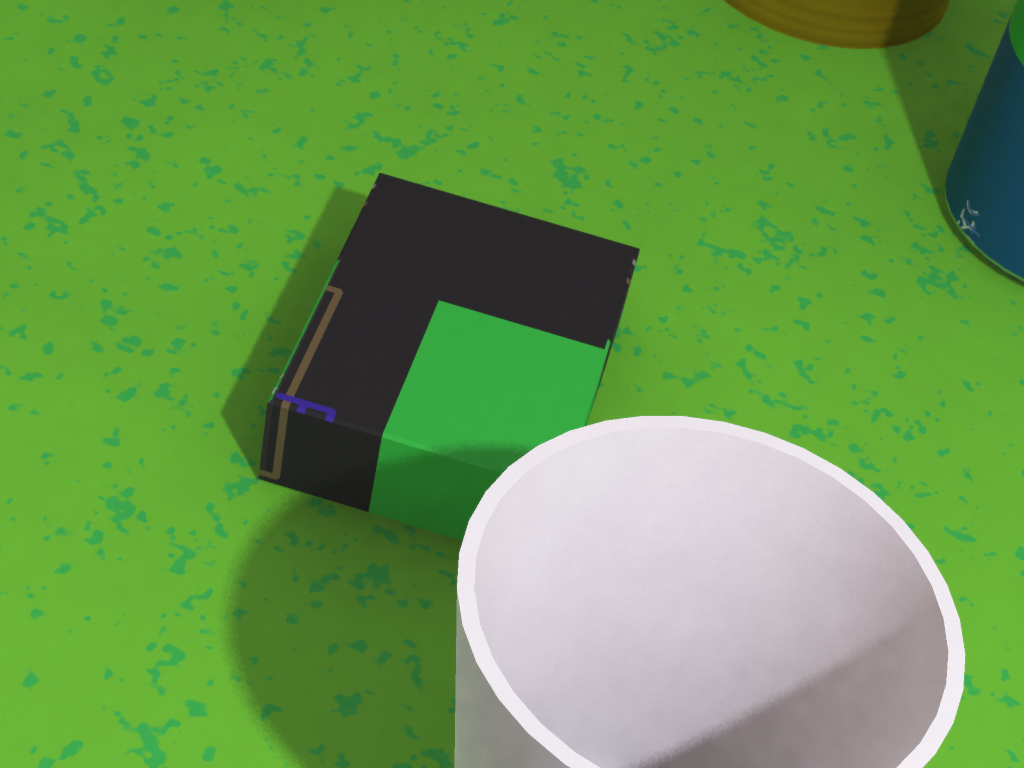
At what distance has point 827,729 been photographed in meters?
0.40

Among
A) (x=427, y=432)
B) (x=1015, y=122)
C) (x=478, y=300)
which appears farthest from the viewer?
(x=1015, y=122)

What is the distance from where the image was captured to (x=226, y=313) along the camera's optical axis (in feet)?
1.72

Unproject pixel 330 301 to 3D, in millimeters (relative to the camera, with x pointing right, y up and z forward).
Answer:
(-44, 20, 493)

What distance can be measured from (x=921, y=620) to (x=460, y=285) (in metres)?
0.17

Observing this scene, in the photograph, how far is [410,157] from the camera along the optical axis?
22.85 inches

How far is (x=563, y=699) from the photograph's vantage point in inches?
16.66

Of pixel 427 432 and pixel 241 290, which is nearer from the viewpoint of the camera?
pixel 427 432

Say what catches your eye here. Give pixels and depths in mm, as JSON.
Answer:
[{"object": "box", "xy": [442, 355], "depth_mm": 487}]

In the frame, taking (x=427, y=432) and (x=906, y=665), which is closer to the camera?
(x=906, y=665)

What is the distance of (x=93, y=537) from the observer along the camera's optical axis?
1.531ft

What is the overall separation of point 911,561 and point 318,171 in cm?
25.1

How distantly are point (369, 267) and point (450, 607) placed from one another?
0.293ft

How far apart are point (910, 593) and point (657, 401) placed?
16.3cm

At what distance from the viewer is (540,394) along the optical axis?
1.585ft

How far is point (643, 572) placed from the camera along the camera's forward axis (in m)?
0.41

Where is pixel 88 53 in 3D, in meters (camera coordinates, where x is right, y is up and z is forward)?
(-0.121, 0.095, 0.589)

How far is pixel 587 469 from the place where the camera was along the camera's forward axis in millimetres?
383
